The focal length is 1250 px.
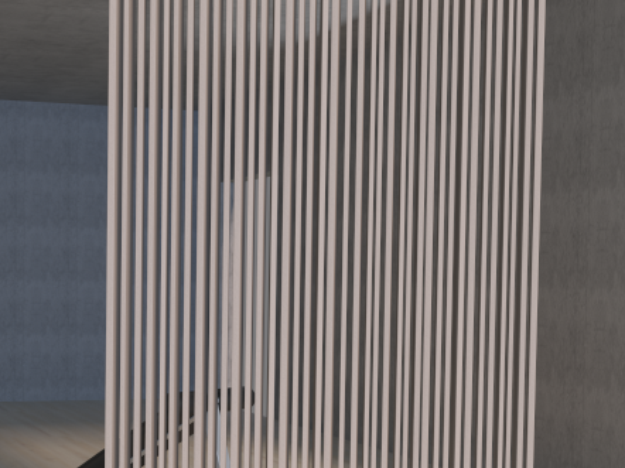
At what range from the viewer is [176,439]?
282 cm

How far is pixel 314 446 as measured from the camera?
9.64 ft

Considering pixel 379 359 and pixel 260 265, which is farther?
pixel 379 359

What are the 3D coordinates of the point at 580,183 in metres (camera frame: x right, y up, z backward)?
(1.36, 0.25, -6.65)

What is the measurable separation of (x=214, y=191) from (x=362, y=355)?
611 centimetres

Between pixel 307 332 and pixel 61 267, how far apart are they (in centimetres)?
891

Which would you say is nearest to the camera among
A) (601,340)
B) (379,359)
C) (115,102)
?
(115,102)

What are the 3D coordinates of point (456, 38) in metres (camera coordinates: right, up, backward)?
(0.34, 0.46, -3.11)

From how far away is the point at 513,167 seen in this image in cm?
317

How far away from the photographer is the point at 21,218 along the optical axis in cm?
1139

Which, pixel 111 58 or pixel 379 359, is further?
pixel 379 359

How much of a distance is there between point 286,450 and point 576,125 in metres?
4.18

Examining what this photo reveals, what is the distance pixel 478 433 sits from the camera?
3108 millimetres

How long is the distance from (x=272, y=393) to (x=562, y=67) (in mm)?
4371

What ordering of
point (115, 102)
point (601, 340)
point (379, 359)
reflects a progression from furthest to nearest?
point (379, 359), point (601, 340), point (115, 102)

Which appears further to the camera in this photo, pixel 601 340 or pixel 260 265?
pixel 601 340

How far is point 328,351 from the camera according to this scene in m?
2.95

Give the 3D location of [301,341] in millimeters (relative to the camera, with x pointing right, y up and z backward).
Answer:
(-84, -842, -9839)

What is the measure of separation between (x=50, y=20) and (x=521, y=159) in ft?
17.5

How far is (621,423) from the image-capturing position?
626cm

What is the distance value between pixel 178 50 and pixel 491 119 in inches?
190

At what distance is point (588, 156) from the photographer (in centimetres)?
660

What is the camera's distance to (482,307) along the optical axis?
312 cm
